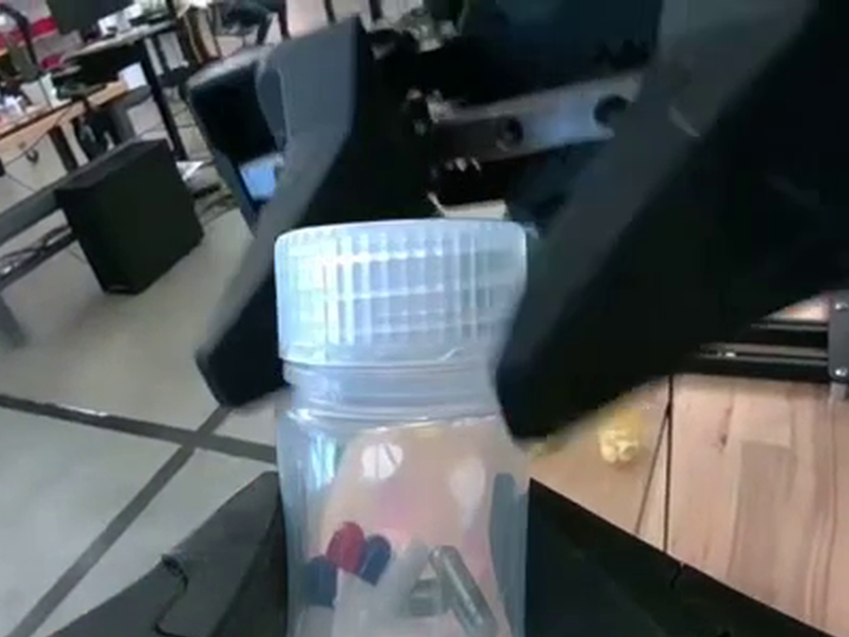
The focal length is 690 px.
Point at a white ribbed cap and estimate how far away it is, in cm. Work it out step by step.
Position in the image: (396, 288)
Endpoints: (277, 292), (520, 292)
Apparent size = 520 - 277 = 243 px
Physical size ~ 3.3 cm
Depth = focal length * physical size / apparent size = 690 * 3.3 / 243 = 9.4 cm
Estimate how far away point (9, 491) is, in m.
2.311
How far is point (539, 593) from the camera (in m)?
0.088
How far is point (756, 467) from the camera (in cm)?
55.8
